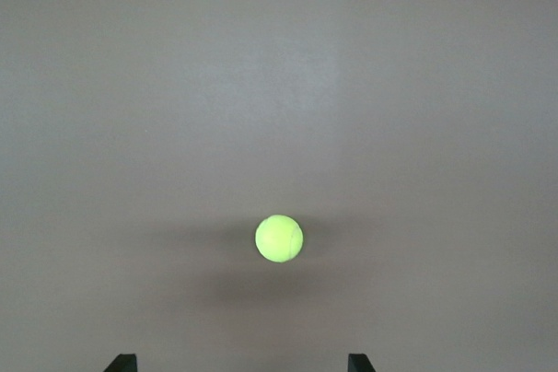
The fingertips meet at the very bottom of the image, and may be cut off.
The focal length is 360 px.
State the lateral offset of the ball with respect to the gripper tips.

Right by 0.027 metres.

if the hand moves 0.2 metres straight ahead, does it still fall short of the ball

Yes.

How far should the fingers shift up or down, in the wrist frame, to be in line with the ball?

Up by 0.017 metres.

